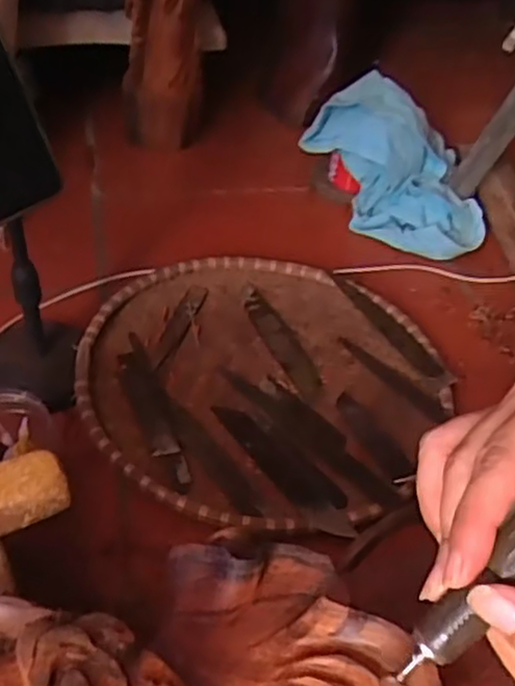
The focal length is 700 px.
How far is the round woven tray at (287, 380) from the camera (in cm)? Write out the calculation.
Edge pixels: (74, 397), (452, 397)
Physical span ≈ 35.6 cm
Span in pixels = 452 − 74 = 378 px
Depth = focal length × physical span ÷ span in pixels = 700 × 35.6 ÷ 378 = 65.9 cm
